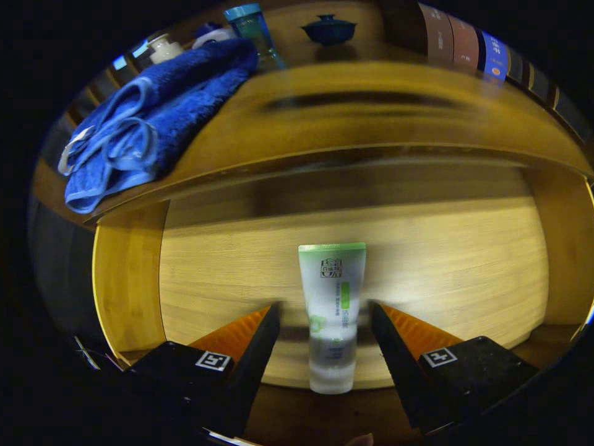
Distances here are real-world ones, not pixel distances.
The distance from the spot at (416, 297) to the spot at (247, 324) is 13.0 cm.
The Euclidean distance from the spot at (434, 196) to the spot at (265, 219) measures 16.4 cm.
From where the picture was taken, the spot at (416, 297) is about 13.2 cm away.
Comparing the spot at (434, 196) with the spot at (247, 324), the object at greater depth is the spot at (434, 196).
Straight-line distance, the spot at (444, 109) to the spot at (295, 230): 15.7 cm.
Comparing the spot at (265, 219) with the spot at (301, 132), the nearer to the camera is the spot at (301, 132).
